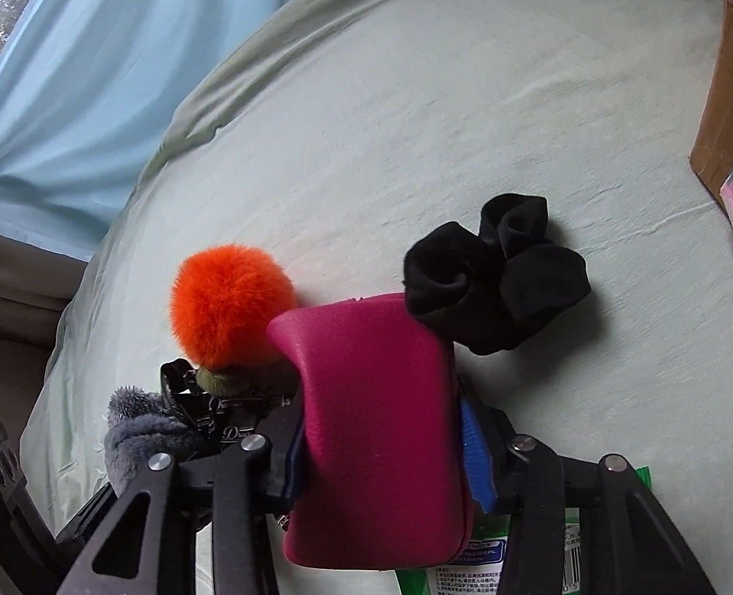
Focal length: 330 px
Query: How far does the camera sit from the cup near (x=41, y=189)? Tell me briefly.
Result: I can't see the cup here.
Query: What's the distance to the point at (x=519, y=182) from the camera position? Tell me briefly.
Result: Approximately 0.146 m.
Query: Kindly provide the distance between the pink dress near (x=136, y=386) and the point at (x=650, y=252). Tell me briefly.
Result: I don't see any pink dress in this image.
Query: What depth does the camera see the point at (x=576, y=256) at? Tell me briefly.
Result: The camera is 0.104 m from the point at (x=576, y=256).
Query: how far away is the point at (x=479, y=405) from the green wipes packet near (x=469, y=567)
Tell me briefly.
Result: Estimated: 0.072 m.
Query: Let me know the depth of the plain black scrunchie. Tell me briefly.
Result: 0.107 m.
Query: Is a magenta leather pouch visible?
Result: Yes.
